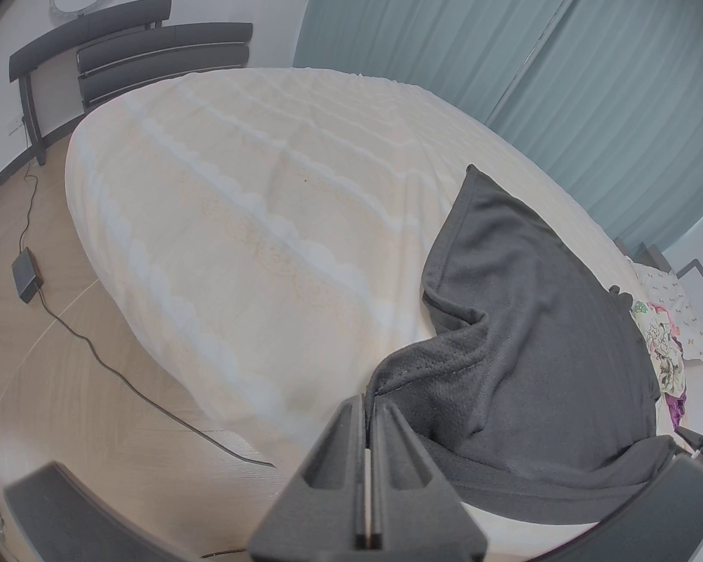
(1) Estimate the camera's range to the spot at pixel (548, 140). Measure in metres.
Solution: Looks like 0.953 m.
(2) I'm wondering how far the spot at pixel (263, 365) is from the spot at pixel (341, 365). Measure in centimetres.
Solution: approx 3.7 cm
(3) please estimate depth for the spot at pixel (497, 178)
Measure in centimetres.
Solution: Maybe 36.2 cm.
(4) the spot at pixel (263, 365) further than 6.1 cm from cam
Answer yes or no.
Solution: Yes
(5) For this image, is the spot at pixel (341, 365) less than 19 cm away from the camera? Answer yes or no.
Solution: Yes
